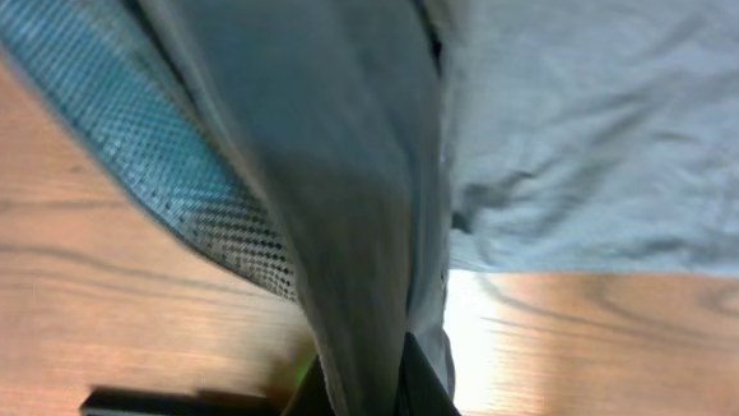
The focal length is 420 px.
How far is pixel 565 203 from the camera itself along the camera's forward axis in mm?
309

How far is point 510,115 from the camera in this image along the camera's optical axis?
0.957 feet

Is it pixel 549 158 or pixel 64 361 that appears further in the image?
pixel 64 361

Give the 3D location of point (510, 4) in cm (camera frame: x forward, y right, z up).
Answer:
(26.0, 8.9, 12.9)

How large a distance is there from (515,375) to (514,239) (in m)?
0.136

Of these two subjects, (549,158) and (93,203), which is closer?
(549,158)

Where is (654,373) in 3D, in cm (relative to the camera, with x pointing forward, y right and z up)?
(36.1, 25.2, -14.6)

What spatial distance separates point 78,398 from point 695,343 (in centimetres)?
57.8

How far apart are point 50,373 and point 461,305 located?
1.317ft

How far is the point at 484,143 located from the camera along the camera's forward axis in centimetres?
30.1

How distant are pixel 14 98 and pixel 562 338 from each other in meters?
0.476

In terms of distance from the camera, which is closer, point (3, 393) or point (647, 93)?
point (647, 93)

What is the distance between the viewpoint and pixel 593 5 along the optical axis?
0.260 m

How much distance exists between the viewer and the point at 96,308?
37.1cm

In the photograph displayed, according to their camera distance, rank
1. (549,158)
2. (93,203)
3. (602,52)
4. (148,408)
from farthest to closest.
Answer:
(148,408) → (93,203) → (549,158) → (602,52)

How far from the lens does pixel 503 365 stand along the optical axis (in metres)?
0.366

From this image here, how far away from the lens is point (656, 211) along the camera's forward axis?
1.007 feet

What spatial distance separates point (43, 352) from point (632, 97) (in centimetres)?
54.9

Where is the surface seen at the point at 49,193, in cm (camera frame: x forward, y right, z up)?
(33.4, -26.0, 1.2)

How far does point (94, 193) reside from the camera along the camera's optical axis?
0.332 m

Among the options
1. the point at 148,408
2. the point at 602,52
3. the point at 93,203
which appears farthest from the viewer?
the point at 148,408

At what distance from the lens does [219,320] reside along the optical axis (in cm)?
36.7

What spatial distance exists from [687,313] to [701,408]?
0.108m
